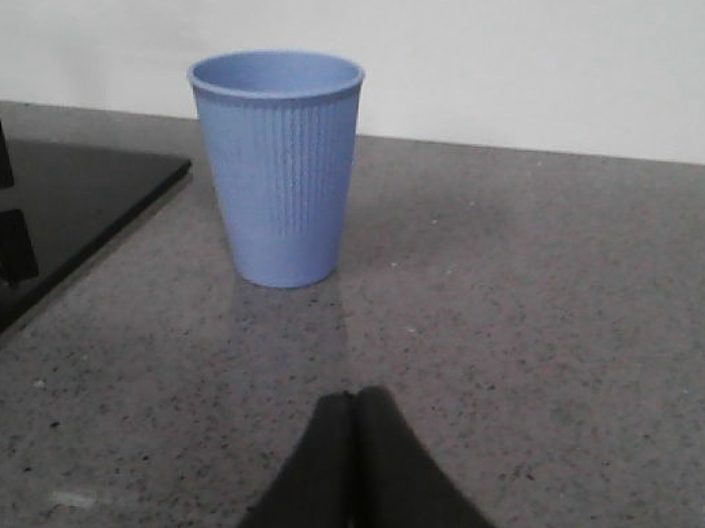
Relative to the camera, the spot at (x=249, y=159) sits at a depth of 12 inches.
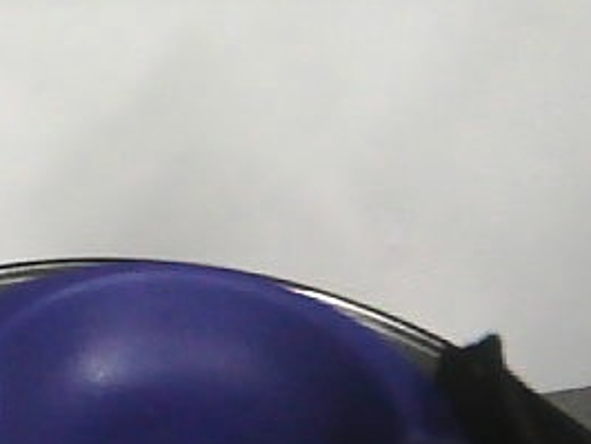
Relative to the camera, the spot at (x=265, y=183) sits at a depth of 18 inches.
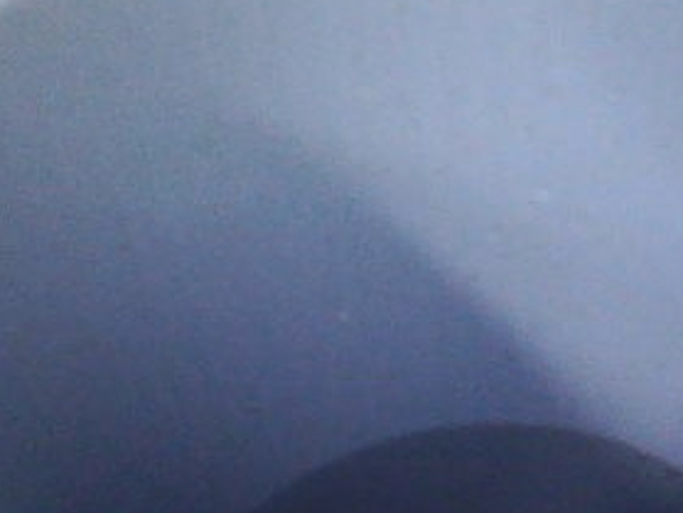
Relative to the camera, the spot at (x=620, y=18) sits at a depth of 4 inches.
